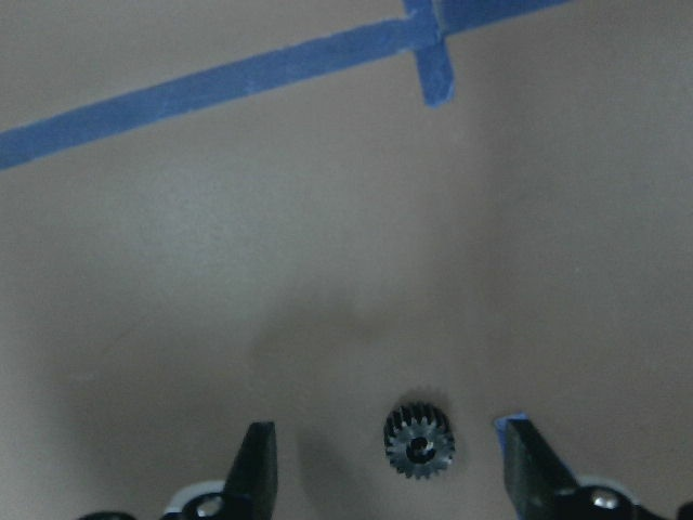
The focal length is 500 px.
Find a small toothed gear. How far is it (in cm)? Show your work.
Location: (419, 441)
Opposite edges: (406, 406), (429, 476)
Apparent size = sqrt((429 - 406)^2 + (476 - 406)^2) = 74 px
Physical size ≈ 2.3 cm
Distance = focal length * physical size / apparent size = 500 * 2.3 / 74 = 15.5 cm
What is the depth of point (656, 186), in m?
0.151
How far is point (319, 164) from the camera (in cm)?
14.9
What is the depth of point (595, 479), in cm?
17.0
